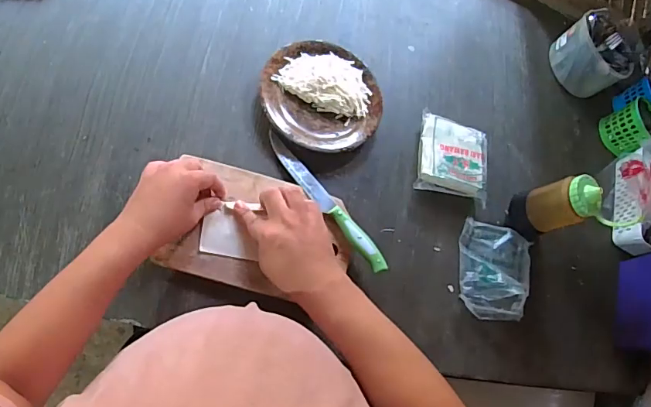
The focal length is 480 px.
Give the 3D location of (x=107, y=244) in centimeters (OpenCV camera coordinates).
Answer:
(-23.2, 4.1, 46.9)

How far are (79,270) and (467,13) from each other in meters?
0.847

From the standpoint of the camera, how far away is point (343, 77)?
73.6cm

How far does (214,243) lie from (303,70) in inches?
11.90

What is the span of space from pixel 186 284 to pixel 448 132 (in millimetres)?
470

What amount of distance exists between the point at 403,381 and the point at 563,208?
385mm

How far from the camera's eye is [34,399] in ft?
1.290

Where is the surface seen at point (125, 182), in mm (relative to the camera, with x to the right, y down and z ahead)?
(-283, -34, 636)

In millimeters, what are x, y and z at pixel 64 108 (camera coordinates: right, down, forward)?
(-384, -154, 628)

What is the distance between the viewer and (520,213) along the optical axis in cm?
77.6

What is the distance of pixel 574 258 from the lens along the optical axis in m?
0.823

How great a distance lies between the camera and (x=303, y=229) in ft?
1.923

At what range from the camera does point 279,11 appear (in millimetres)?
764

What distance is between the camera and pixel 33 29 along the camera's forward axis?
25.57 inches

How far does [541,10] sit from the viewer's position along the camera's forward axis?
963 millimetres

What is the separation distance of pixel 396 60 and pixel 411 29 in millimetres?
85

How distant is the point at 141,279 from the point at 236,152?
228 mm

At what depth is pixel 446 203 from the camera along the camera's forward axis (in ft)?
2.496
